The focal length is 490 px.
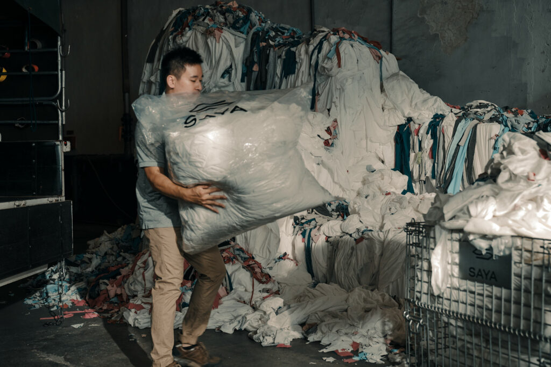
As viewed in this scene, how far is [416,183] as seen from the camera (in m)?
4.51

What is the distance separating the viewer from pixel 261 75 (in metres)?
5.18

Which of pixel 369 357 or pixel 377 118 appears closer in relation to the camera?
pixel 369 357

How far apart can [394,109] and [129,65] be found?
6.02 m

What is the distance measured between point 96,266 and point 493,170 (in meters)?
4.04

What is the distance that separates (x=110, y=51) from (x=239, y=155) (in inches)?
326

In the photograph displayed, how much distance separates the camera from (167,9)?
8.67 m

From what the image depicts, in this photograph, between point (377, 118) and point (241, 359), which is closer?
point (241, 359)

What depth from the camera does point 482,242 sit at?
1564 millimetres

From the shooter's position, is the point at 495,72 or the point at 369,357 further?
the point at 495,72

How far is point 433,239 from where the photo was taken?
1808mm

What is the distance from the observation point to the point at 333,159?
4668mm

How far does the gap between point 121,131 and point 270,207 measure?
24.8 feet

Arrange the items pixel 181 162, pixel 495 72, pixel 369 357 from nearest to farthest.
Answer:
pixel 181 162 → pixel 369 357 → pixel 495 72

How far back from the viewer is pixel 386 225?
12.4ft

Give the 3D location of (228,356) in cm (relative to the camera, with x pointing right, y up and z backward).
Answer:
(-26, -95, -269)

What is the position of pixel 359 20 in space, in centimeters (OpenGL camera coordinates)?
(116, 227, -682)

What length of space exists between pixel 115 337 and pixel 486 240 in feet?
7.71

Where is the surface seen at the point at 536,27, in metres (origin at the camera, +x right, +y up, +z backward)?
(2.94, 1.76, -5.54)

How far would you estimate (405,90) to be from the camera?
4852 mm

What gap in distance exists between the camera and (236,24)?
17.5ft

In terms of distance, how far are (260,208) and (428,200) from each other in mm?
2312

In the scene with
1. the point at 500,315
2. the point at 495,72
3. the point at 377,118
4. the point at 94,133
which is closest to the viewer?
the point at 500,315
